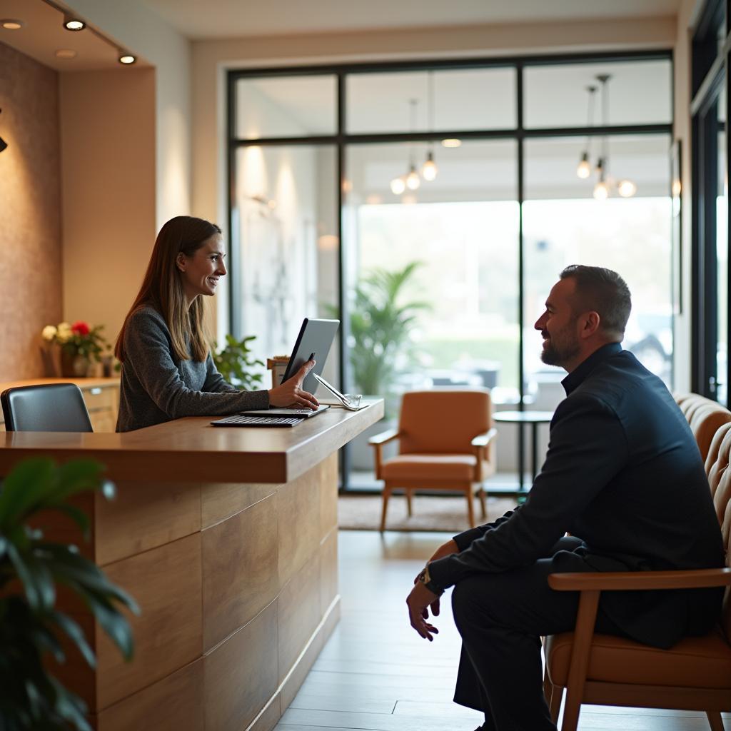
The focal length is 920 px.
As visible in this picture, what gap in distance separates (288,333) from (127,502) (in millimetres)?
4941

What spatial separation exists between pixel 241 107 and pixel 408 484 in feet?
10.4

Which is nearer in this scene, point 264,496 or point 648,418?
point 648,418

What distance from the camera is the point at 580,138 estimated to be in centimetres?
654

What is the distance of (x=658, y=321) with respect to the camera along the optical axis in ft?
21.3

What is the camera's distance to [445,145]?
671 centimetres

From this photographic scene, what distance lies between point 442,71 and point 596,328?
15.5 feet

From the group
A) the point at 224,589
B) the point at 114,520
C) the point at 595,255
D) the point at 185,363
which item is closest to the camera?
the point at 114,520

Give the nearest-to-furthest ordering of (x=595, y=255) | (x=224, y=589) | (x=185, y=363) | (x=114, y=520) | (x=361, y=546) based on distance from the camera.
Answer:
1. (x=114, y=520)
2. (x=224, y=589)
3. (x=185, y=363)
4. (x=361, y=546)
5. (x=595, y=255)

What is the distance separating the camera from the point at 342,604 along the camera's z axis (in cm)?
415

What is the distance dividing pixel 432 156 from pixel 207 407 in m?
4.37

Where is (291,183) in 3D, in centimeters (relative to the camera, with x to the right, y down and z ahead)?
(-55, -137, 691)

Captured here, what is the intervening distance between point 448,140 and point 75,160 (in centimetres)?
260

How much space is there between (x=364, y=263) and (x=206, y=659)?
4799 millimetres

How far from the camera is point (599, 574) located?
2.06m

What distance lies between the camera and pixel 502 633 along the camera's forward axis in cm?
216

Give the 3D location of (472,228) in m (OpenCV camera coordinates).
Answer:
(0.78, -1.01, 6.75)

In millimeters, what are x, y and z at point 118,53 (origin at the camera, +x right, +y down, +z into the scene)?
(-1503, -1893, 5605)

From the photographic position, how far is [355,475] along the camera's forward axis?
6.92 metres

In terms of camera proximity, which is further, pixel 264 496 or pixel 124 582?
pixel 264 496

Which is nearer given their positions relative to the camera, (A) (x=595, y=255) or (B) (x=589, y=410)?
(B) (x=589, y=410)

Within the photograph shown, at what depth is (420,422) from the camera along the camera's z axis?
5.96 metres

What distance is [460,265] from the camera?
22.3ft
